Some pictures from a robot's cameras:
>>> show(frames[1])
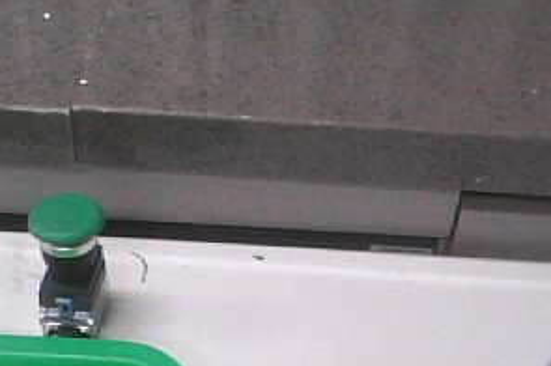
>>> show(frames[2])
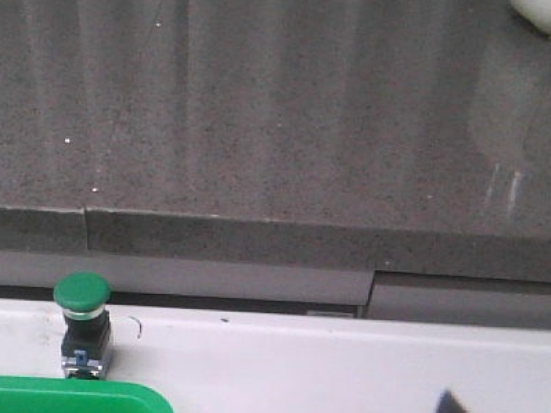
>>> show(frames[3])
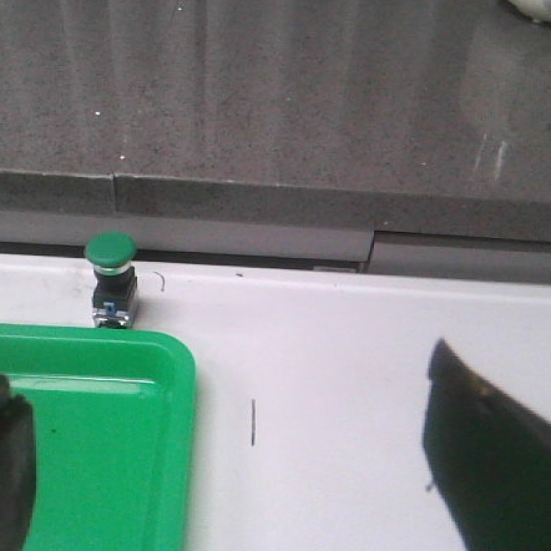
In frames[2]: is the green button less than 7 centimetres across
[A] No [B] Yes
B

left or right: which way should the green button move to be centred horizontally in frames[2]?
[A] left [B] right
B

